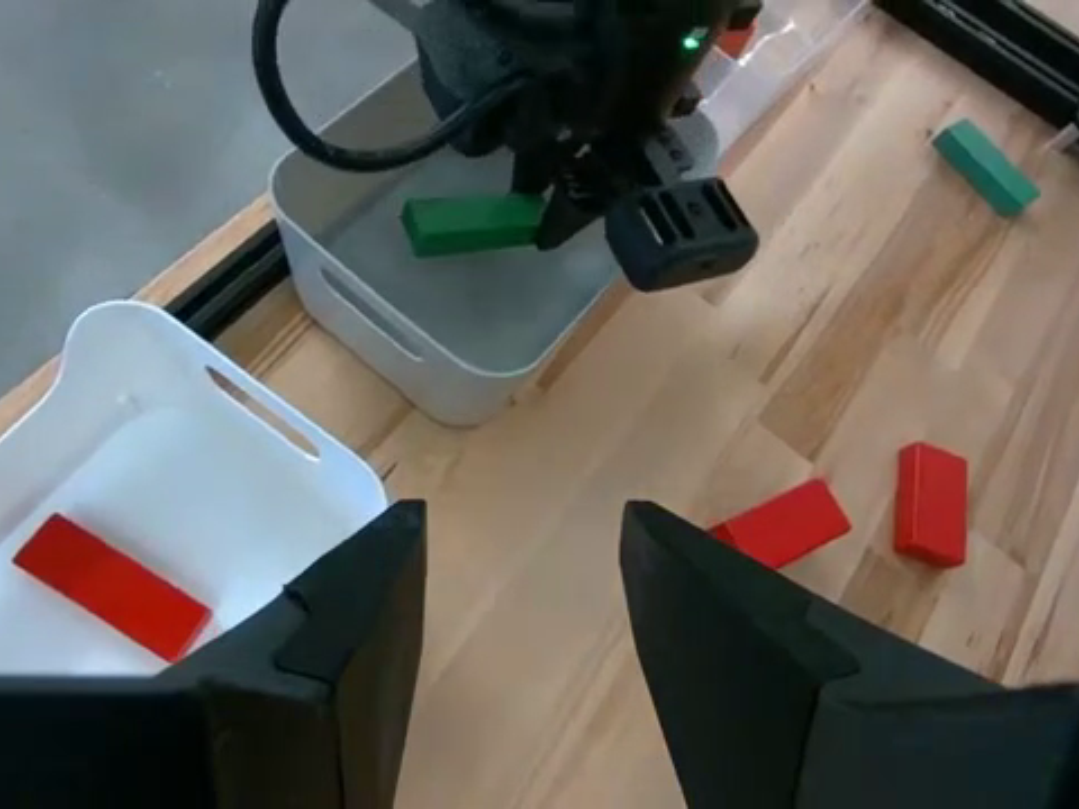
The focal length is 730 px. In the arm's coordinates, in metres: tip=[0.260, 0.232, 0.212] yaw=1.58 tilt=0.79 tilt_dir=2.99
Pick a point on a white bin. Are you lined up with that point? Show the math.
White bin: at (138, 452)
Going straight down, the gripper lands at: (412, 670)
Offset right in the image ≈ -0.125 m
Offset up in the image ≈ 0.089 m
Image right, in the arm's axes = (cos(yaw), sin(yaw)) = (cos(1.58), sin(1.58)) = (-0.009, 1.000)
Image up, in the arm's axes = (-sin(yaw), cos(yaw)) = (-1.000, -0.009)
Move = offset right × image right + offset up × image up = -0.125 × (-0.009, 1.000) + 0.089 × (-1.000, -0.009) = (-0.088, -0.126) m
Target = tip + move = (0.260, 0.232) + (-0.088, -0.126) = (0.172, 0.106) m
Length of the move = √((-0.088)² + (-0.126)²) = 0.154 m
Lined up (within 0.02 m)? 0.154 ≥ 0.02, so no
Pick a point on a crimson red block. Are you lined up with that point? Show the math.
Crimson red block: at (796, 520)
Going straight down, the gripper lands at: (412, 670)
Offset right in the image ≈ 0.175 m
Offset up in the image ≈ 0.065 m
Image right, in the arm's axes = (cos(yaw), sin(yaw)) = (cos(1.58), sin(1.58)) = (-0.009, 1.000)
Image up, in the arm's axes = (-sin(yaw), cos(yaw)) = (-1.000, -0.009)
Move = offset right × image right + offset up × image up = 0.175 × (-0.009, 1.000) + 0.065 × (-1.000, -0.009) = (-0.067, 0.174) m
Target = tip + move = (0.260, 0.232) + (-0.067, 0.174) = (0.193, 0.406) m
Length of the move = √((-0.067)² + 0.174²) = 0.186 m
Lined up (within 0.02 m)? 0.186 ≥ 0.02, so no
